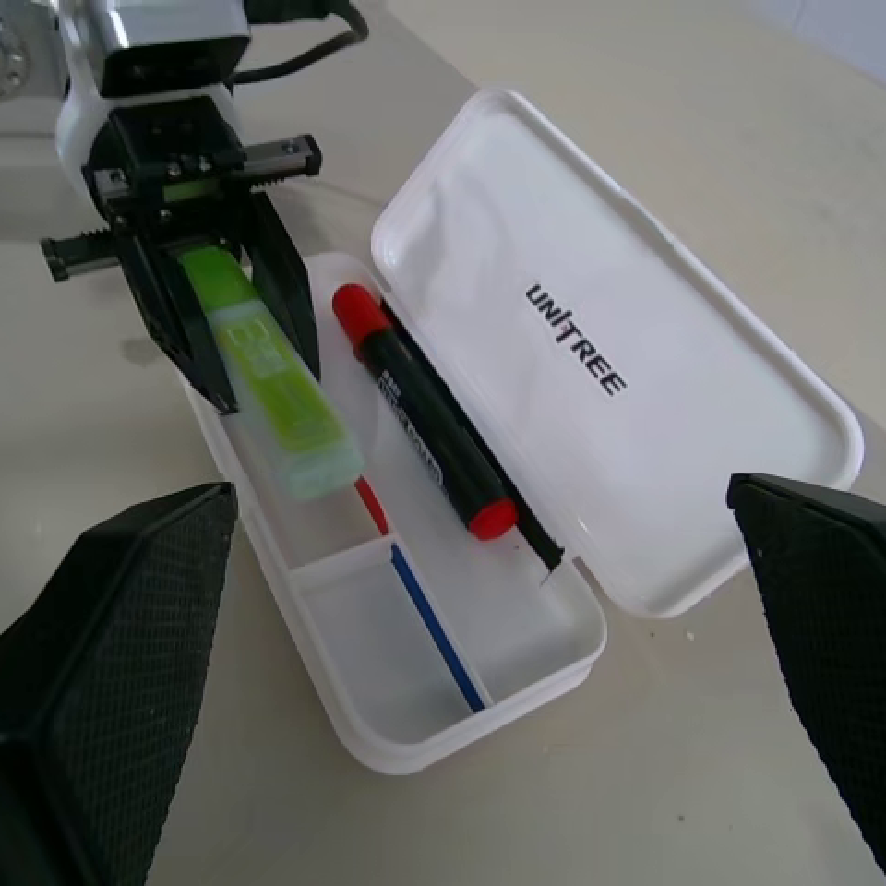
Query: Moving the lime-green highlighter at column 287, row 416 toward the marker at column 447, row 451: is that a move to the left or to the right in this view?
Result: right
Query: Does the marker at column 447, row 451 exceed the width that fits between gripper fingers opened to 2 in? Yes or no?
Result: no
